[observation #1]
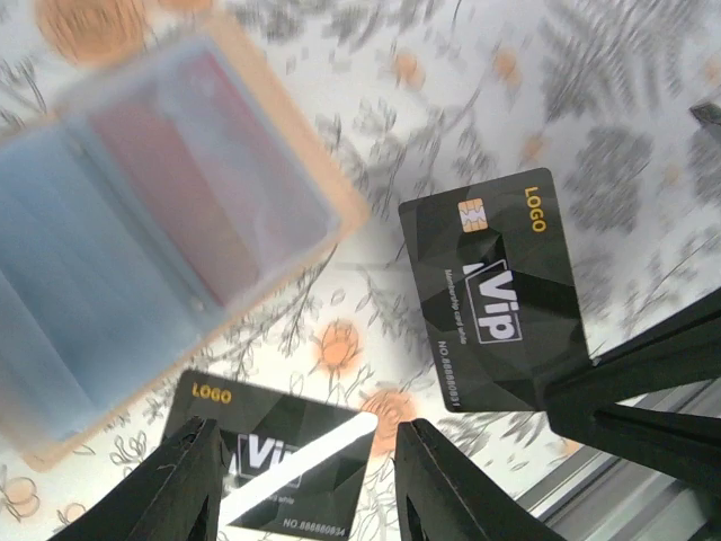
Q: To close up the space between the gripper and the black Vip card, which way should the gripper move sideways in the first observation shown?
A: right
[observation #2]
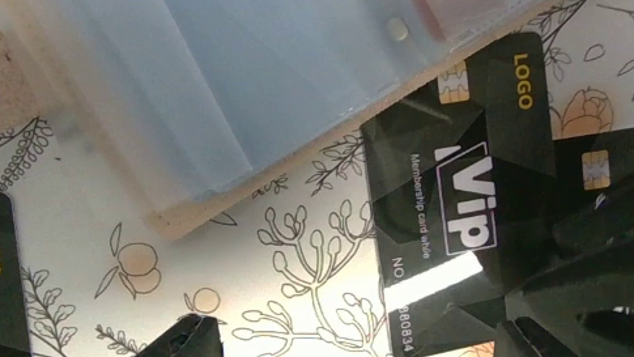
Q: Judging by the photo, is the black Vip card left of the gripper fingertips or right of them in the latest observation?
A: right
